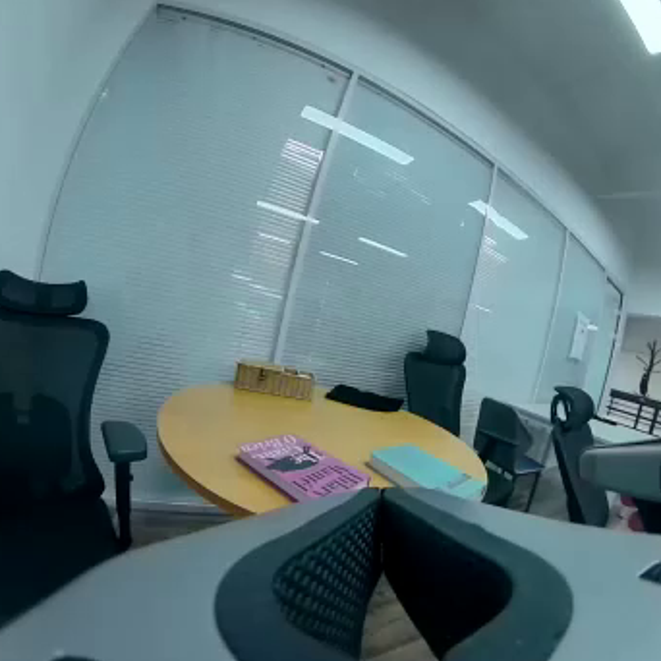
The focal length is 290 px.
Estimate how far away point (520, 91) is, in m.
1.662
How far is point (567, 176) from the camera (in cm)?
222.0
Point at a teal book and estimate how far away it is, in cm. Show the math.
Location: (428, 468)
Opposite edges: (371, 454), (481, 491)
Apparent span = √((481 - 371)² + (491 - 454)²) = 116 px
Actual span ≈ 26.4 cm
Distance from the camera = focal length × actual span / apparent span = 290 × 26.4 / 116 = 66.0 cm
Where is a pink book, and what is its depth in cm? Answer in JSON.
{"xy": [298, 464], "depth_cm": 53.4}
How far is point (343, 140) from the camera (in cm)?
122.4
